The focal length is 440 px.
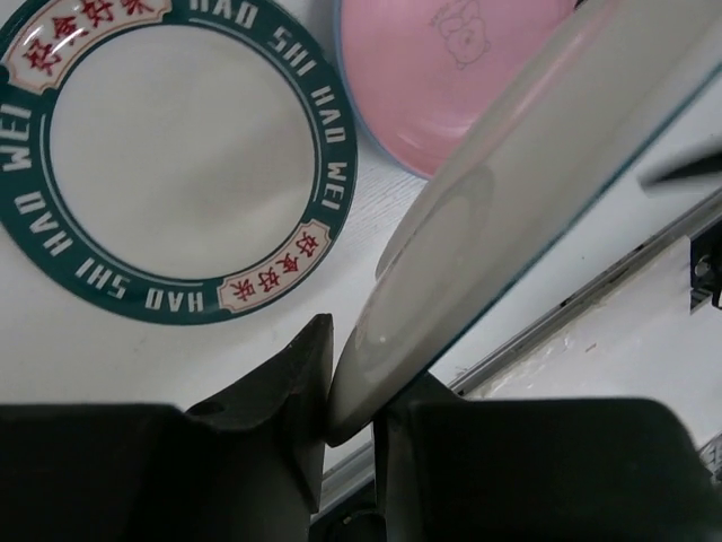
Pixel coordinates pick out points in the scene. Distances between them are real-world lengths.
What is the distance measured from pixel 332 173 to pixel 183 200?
3.82 inches

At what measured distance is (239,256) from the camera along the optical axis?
30.5 cm

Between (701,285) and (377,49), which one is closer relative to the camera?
(377,49)

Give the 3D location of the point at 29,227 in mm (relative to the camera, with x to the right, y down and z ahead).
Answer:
(-178, -27, 233)

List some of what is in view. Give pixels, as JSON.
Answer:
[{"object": "white ringed plate", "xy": [508, 192]}]

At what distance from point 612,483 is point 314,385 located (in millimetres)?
73

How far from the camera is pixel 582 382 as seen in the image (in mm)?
541

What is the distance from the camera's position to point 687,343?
61.8 cm

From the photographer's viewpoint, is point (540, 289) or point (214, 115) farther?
point (540, 289)

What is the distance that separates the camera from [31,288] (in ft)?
0.853

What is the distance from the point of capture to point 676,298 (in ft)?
1.839

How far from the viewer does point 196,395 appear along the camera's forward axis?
332 mm

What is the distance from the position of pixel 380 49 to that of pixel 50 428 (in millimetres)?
300

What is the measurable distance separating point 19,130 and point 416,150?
0.232 meters

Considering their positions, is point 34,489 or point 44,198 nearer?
point 34,489

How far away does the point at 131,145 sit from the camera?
254 mm

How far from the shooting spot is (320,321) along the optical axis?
0.444ft

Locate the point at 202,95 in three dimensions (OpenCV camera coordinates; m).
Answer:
(-0.096, -0.108, 0.260)
